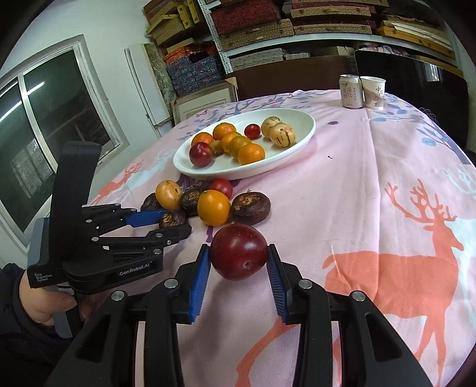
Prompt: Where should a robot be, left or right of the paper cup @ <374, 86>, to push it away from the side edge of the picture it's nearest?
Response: right

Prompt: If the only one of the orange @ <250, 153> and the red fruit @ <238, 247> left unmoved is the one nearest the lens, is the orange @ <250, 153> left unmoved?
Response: no

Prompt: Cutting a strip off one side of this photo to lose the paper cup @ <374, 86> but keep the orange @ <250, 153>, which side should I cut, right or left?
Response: right

